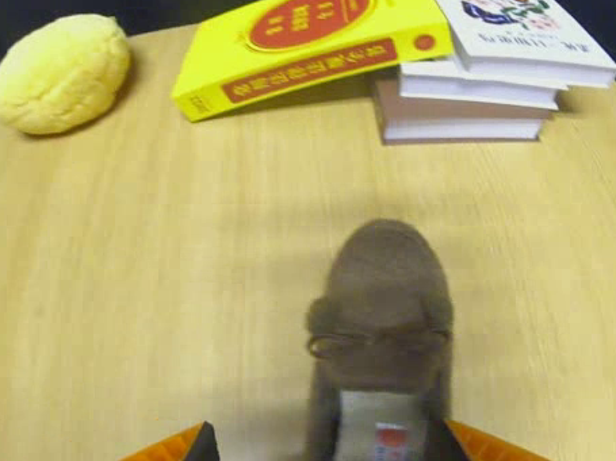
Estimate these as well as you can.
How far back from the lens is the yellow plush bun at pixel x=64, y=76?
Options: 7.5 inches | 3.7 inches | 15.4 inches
15.4 inches
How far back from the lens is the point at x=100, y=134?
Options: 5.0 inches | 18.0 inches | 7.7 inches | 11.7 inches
18.0 inches
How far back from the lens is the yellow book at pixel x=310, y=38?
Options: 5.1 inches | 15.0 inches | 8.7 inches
15.0 inches
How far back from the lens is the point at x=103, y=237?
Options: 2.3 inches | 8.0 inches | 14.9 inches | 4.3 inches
14.9 inches
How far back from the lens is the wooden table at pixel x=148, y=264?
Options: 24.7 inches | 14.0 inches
14.0 inches
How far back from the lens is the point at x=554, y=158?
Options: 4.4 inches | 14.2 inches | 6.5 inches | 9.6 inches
14.2 inches
